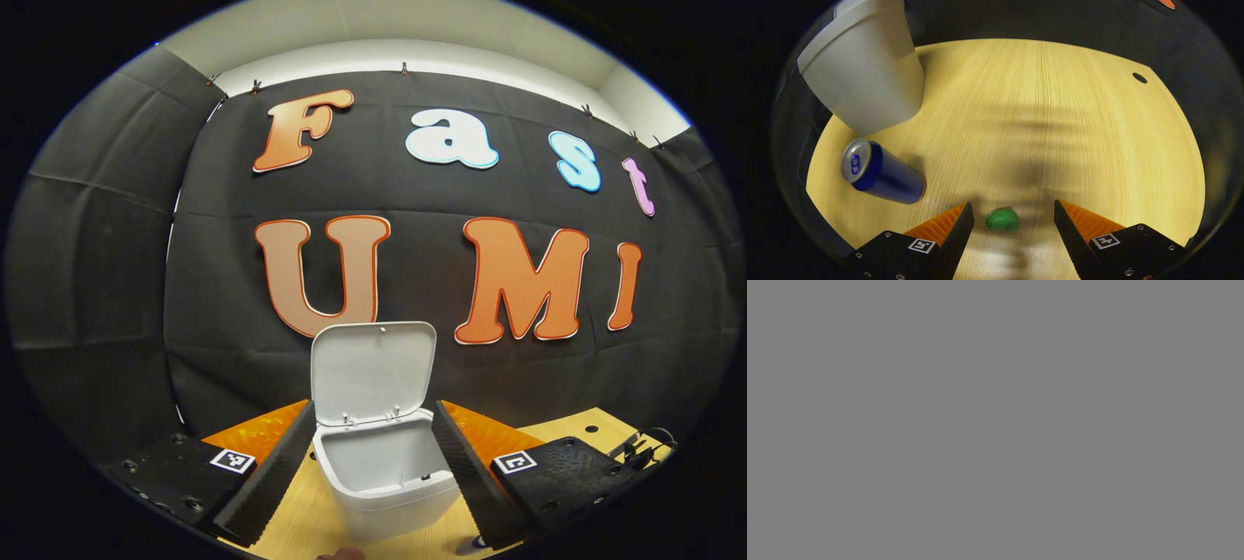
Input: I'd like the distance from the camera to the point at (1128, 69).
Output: 31.6 cm.
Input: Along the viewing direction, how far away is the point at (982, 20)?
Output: 36.3 cm.
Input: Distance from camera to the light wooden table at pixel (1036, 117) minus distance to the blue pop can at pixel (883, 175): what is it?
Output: 12.1 cm.
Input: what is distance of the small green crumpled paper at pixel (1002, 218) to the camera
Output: 16.1 cm.
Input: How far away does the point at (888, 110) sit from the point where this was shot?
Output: 24.0 cm.
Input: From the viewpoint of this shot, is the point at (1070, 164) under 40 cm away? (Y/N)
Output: Y.
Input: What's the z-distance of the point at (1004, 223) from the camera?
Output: 15.9 cm.
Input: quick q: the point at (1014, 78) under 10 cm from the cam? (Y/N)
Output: N.
